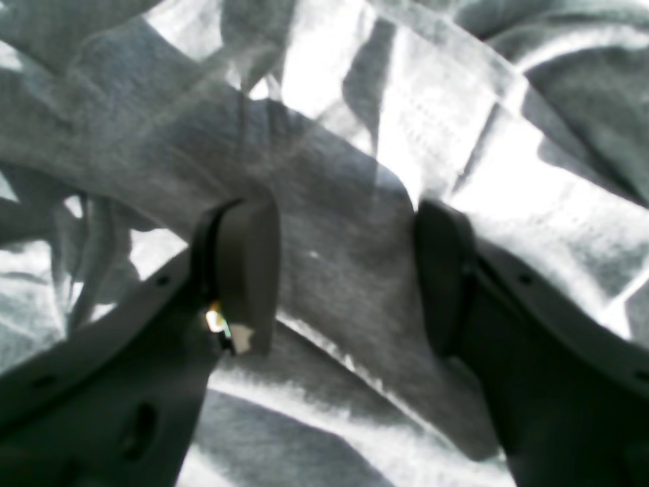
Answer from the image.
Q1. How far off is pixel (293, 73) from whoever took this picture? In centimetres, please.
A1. ~12.4 cm

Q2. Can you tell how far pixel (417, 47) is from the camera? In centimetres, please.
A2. ~11.9 cm

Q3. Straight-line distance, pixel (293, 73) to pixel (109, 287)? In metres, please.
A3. ~0.091 m

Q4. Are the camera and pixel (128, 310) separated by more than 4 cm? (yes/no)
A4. yes

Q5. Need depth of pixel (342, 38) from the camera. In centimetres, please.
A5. ~12.4 cm

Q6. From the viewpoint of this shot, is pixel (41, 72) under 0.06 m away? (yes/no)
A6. no

